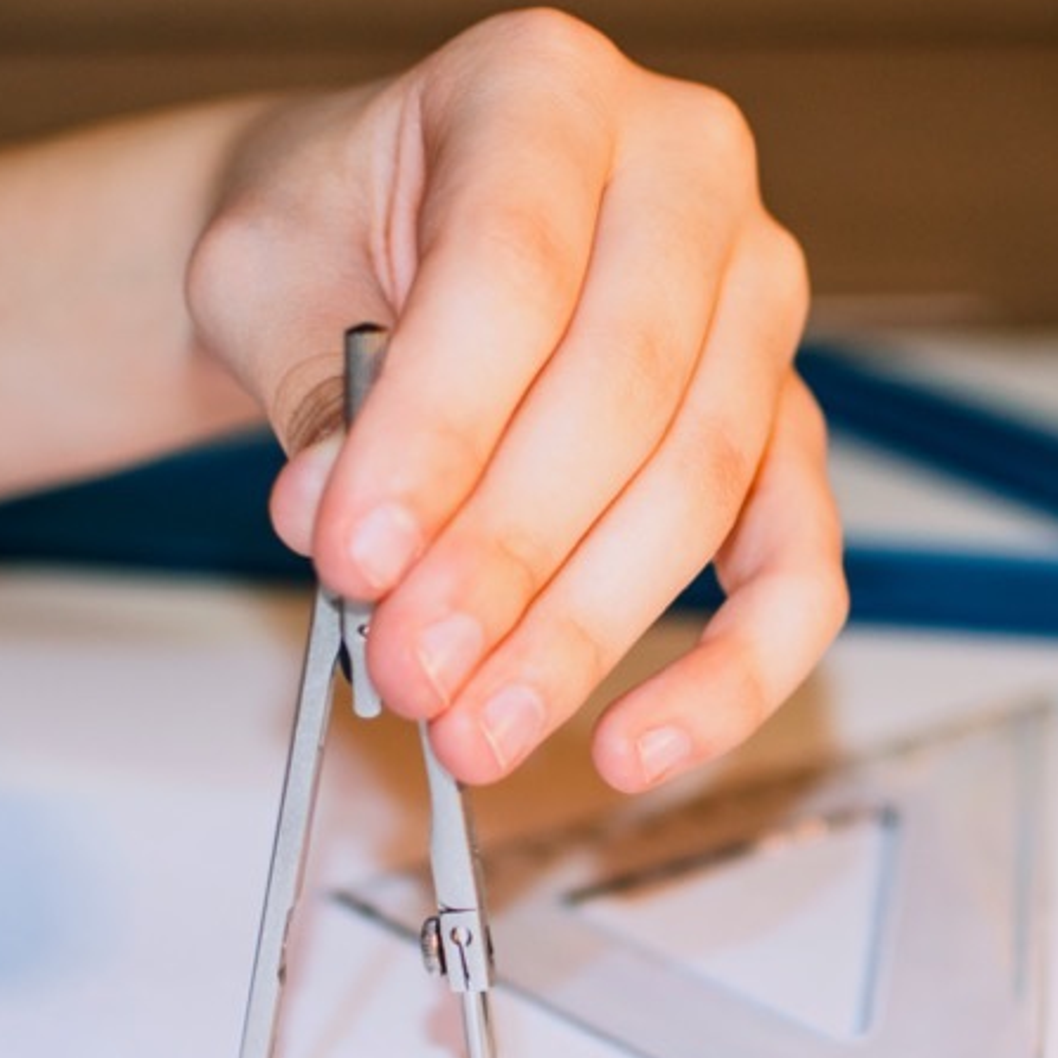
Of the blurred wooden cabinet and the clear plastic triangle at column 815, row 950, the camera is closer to the clear plastic triangle.
